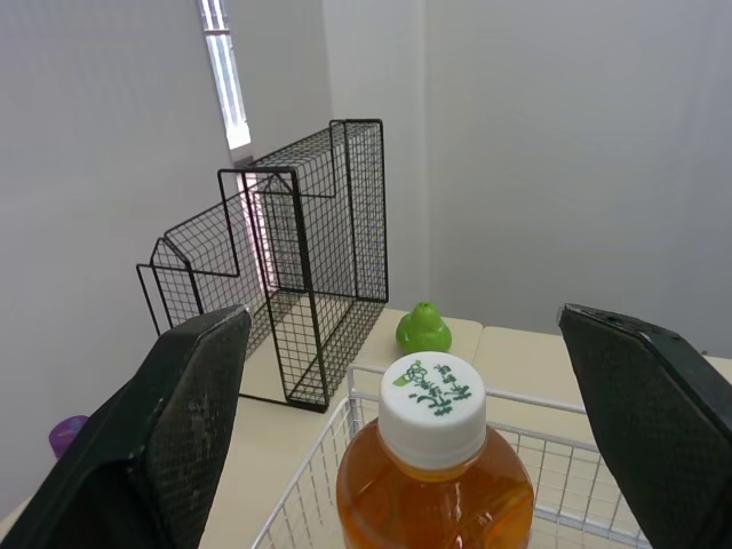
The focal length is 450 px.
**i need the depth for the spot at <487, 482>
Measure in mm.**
127mm

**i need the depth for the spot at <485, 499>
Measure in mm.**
125mm

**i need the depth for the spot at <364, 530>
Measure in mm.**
125mm

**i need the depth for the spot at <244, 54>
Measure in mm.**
791mm

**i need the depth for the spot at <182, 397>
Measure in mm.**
64mm

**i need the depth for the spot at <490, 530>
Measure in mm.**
123mm

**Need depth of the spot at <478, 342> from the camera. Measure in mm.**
612mm

